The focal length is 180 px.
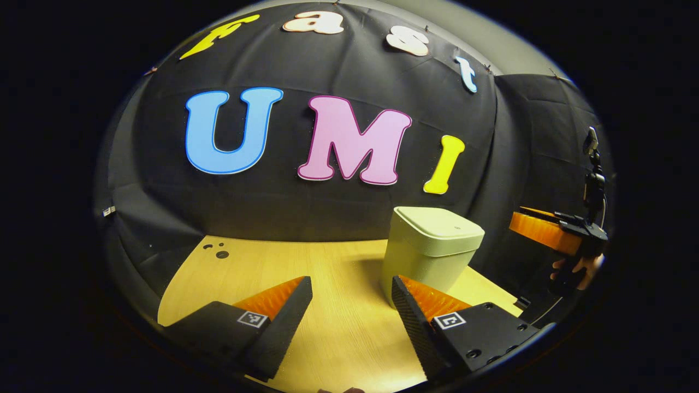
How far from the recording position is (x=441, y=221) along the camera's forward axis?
0.37m

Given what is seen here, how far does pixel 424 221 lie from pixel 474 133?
2.232 ft

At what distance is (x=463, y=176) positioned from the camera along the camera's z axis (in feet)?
2.39

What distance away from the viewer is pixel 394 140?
0.55 meters

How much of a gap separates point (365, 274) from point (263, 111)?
25.94 inches

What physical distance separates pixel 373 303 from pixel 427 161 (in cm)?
59.6

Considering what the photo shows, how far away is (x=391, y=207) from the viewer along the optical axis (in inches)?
26.84

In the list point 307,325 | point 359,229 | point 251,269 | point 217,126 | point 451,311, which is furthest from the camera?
point 359,229

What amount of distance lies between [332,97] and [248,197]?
0.46 m

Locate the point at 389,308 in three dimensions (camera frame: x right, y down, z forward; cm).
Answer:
(10.6, 32.7, 37.9)

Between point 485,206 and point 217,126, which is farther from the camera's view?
point 485,206

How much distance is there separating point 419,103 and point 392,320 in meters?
0.78

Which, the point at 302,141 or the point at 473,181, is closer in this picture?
the point at 302,141

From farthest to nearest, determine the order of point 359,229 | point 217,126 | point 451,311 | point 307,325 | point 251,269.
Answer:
point 359,229
point 251,269
point 217,126
point 307,325
point 451,311

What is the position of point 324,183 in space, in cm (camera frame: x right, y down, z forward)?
(-8.5, -6.9, 56.9)

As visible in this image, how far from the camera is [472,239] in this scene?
310 millimetres

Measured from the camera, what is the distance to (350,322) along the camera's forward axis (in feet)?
1.07

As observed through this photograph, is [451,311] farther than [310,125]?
No

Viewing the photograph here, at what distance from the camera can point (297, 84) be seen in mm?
392

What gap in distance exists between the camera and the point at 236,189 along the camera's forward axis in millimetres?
496

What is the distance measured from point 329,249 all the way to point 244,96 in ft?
2.25

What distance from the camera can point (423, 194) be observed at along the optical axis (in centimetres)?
69.9

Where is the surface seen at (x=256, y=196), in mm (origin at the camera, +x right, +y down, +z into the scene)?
(-318, -18, 531)
